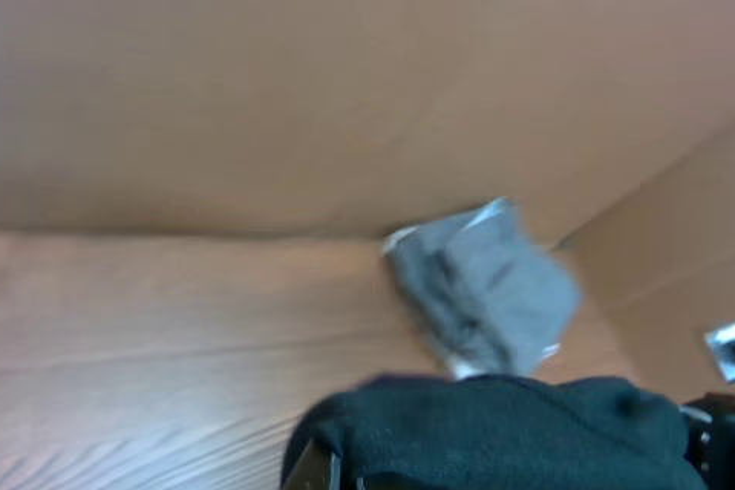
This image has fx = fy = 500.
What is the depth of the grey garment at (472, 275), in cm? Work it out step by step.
Physical size ≈ 28.2 cm
Opposite edges: (429, 224), (541, 358)
Size in pixels = √((541 − 429)² + (358 − 224)²) = 175 px
Distance from the camera = focal length × physical size / size in pixels = 500 × 28.2 / 175 = 80.6 cm
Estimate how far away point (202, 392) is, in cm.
57.5
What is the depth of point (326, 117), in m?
0.560
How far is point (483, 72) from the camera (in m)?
0.579
